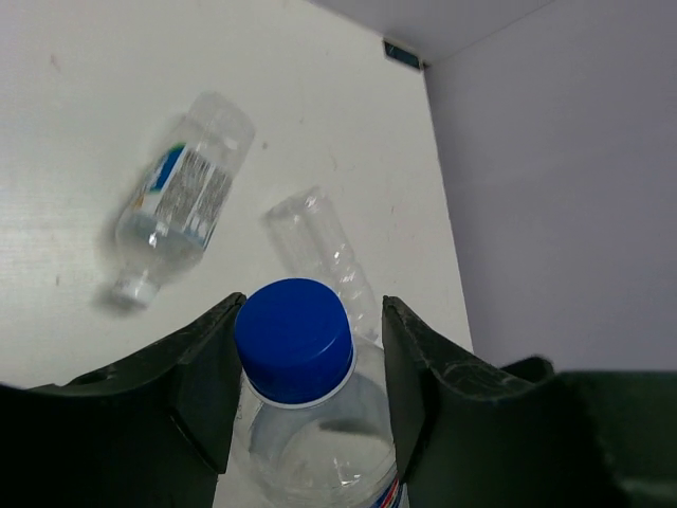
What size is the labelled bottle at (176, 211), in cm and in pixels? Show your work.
Actual span ≈ 19.3 cm
Edges: (123, 300), (238, 109)
Apparent span = √((238 - 123)² + (300 - 109)²) = 223 px
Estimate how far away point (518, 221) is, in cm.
71.9
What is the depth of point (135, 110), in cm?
37.2
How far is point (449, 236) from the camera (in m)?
0.73
